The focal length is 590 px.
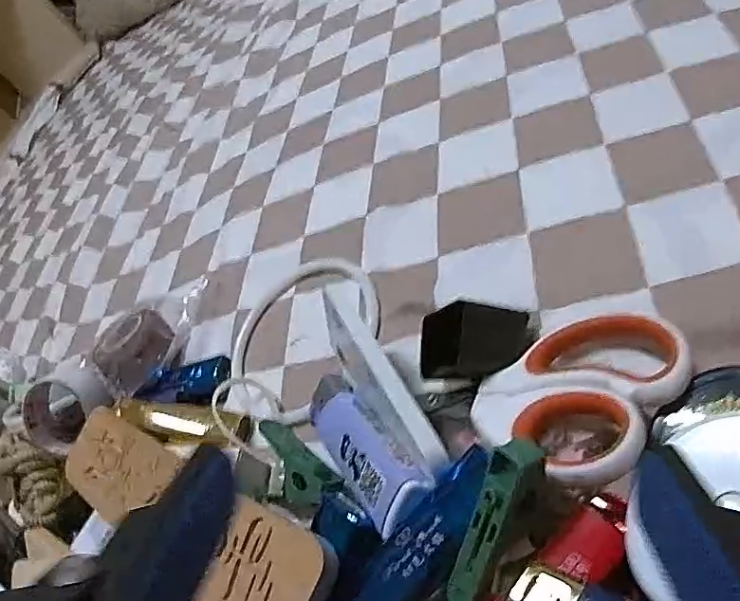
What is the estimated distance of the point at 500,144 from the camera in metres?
0.26

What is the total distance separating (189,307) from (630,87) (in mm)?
263

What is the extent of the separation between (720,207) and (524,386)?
0.10 metres

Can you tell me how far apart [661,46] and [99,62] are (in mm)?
943

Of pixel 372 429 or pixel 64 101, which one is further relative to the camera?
pixel 64 101

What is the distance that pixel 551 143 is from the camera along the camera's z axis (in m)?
0.24

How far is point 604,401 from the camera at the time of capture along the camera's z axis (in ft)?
0.47

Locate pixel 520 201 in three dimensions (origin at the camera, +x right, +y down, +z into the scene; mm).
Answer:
(61, -41, 234)

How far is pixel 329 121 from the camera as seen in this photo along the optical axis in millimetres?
360

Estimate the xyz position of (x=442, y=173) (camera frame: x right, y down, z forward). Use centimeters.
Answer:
(3.4, -6.0, 27.1)

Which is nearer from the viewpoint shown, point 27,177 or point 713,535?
point 713,535

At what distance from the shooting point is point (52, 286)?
481 mm

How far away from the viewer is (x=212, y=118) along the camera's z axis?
1.576 ft

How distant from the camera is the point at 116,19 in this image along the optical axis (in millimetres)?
885

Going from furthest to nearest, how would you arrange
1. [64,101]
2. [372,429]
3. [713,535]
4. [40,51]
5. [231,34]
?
[40,51]
[64,101]
[231,34]
[372,429]
[713,535]

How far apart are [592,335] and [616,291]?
2.4 cm

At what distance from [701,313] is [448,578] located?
0.11 meters

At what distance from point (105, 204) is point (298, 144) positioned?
0.25 m

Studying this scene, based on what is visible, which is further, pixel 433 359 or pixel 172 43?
pixel 172 43

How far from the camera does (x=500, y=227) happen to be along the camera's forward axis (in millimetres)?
231

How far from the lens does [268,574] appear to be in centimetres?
16.3

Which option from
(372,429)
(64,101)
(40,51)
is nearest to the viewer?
(372,429)

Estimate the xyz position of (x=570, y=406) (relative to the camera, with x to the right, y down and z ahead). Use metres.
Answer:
(0.055, 0.029, 0.152)
